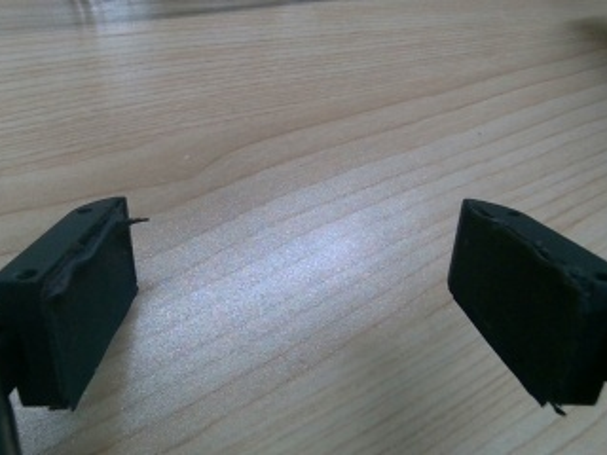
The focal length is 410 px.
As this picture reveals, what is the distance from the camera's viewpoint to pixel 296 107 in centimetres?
15.6

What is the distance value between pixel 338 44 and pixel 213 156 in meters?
0.09

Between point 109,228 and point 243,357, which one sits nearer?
point 109,228

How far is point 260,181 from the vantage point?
13.4cm

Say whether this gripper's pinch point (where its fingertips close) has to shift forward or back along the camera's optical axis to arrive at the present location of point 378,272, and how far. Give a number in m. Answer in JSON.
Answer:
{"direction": "forward", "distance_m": 0.021}

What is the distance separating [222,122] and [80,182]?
2.03 inches

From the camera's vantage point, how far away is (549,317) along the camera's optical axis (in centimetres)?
7.4

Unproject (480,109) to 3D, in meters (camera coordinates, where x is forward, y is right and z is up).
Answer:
(0.186, 0.076, 0.052)

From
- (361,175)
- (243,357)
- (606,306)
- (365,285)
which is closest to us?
(606,306)

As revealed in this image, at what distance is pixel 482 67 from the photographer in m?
0.20

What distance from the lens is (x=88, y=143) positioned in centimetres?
12.3

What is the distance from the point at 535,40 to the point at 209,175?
20.2 cm

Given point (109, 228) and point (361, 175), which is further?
point (361, 175)

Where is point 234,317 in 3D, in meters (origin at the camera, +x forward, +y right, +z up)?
(0.109, -0.019, -0.024)

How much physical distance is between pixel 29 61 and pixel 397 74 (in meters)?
0.14

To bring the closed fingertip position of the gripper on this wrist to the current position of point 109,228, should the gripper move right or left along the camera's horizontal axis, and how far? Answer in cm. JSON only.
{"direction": "left", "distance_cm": 3.4}

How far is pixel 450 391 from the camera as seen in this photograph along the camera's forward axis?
11.5cm

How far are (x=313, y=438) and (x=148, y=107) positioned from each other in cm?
11.4

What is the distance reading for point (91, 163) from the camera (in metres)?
0.12

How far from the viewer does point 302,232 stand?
12.9cm

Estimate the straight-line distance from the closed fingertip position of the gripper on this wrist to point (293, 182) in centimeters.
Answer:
3.1

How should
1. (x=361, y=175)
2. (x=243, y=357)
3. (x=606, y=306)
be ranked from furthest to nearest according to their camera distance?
(x=361, y=175) > (x=243, y=357) > (x=606, y=306)

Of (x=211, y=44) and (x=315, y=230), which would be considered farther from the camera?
(x=211, y=44)

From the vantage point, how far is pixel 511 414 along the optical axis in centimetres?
11.7

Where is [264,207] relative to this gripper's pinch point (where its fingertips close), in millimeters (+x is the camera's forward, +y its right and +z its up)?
(22, -8, 2)

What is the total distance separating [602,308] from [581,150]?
5.95 inches

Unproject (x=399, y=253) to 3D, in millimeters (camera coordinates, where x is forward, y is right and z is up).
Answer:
(135, 30, -8)
